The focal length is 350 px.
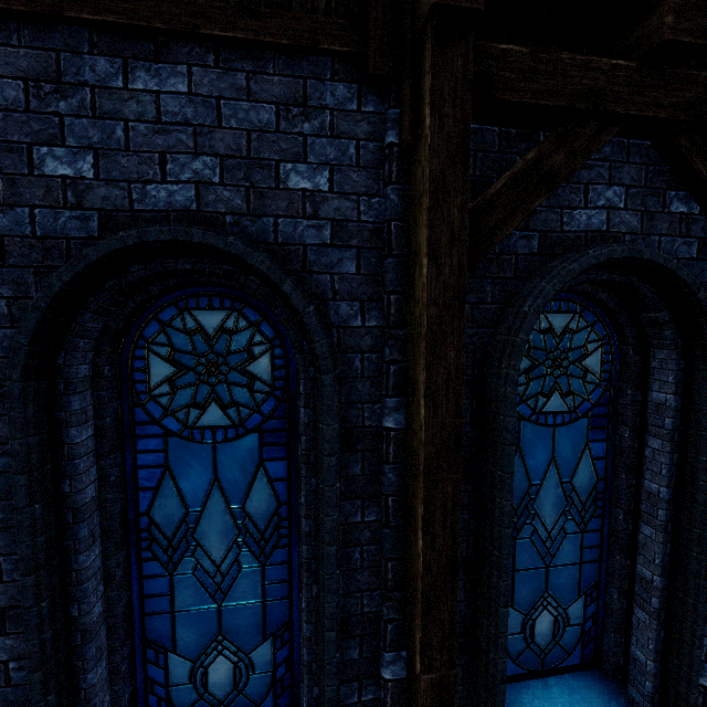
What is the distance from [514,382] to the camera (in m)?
2.41

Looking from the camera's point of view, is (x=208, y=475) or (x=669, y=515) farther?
(x=669, y=515)

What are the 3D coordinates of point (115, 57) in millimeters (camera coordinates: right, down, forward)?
(-1431, -1776, 2125)

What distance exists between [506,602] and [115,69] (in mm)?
4347

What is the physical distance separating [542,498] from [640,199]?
267 centimetres

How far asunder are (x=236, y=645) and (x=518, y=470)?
2855 mm

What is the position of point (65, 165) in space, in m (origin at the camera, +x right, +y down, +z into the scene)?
(-1.73, -1.13, 2.13)

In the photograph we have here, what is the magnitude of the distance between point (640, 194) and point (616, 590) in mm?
3594

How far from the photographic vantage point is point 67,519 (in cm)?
223

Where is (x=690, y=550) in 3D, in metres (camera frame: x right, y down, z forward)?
(2.74, 1.60, 2.88)

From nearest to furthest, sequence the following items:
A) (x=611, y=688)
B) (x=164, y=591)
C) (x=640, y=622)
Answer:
(x=164, y=591)
(x=640, y=622)
(x=611, y=688)

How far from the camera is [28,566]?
2.02m

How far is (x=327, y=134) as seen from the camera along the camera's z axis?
236 cm

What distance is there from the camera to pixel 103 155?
2.16 metres

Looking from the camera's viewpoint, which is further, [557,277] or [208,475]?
[208,475]

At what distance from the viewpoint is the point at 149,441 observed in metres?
2.71

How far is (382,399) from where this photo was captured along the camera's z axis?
256 centimetres

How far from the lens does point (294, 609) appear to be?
301 cm

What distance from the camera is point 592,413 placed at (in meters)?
3.32

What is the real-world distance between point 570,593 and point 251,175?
4617 millimetres

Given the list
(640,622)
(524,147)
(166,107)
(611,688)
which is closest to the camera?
(166,107)

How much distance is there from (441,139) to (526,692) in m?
4.77

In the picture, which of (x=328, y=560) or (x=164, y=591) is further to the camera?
(x=164, y=591)
